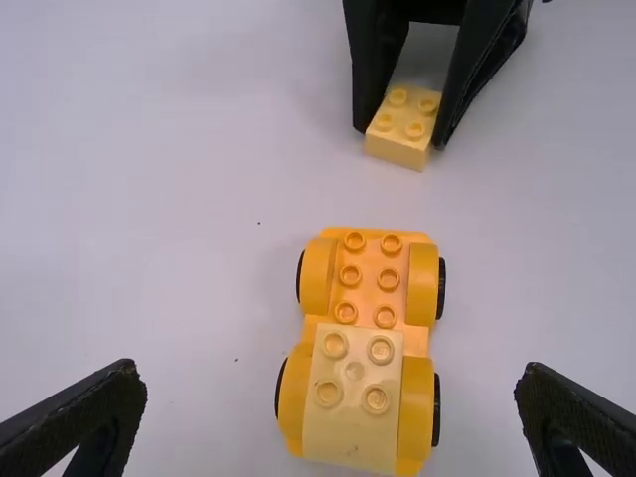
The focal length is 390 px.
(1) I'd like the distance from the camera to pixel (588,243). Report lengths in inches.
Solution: 6.9 inches, roughly.
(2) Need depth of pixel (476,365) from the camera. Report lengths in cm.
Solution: 16.4 centimeters from the camera.
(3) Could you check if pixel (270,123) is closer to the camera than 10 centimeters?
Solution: no
